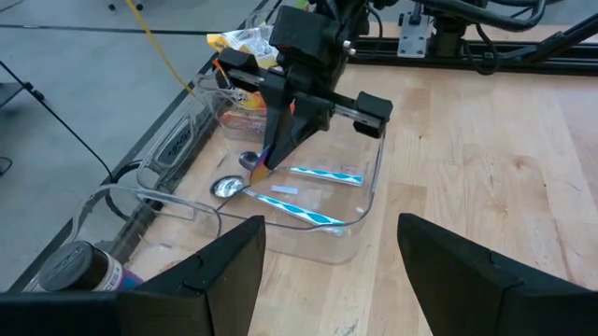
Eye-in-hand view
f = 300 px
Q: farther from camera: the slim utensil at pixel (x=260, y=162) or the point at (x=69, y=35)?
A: Comparing the point at (x=69, y=35) and the slim utensil at pixel (x=260, y=162), the more distant object is the point at (x=69, y=35).
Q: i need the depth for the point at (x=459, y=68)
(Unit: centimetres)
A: In this image, the depth of the point at (x=459, y=68) is roughly 54.6 cm.
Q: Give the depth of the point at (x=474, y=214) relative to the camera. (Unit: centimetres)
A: Along the camera's viewing axis, the point at (x=474, y=214) is 36.3 cm out.
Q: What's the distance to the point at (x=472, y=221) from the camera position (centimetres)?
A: The distance from the camera to the point at (x=472, y=221) is 35.7 cm.
